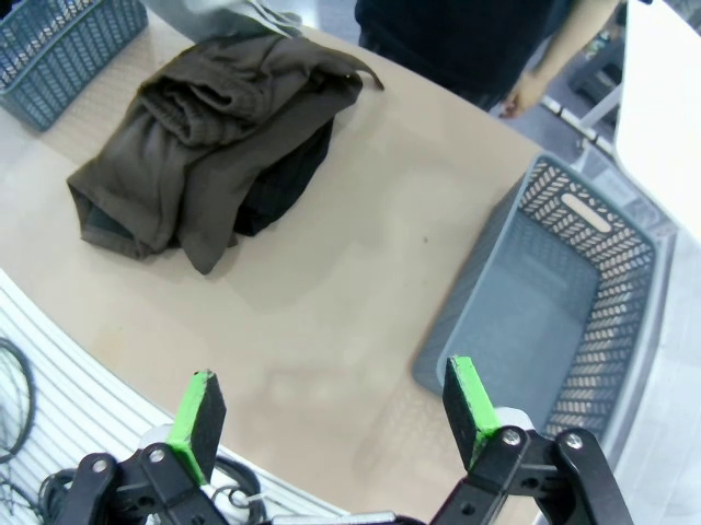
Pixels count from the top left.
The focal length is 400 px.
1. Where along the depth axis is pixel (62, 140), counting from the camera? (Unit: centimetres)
Somewhere near 48.1 cm.
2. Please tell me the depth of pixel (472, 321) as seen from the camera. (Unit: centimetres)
Depth: 47.9 cm.
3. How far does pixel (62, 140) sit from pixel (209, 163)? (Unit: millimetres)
Around 331 mm, point to point.
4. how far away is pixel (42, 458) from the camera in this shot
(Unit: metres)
0.478 m.
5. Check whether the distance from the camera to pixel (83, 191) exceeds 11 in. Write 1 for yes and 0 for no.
1
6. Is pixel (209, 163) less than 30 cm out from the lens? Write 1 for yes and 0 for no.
0
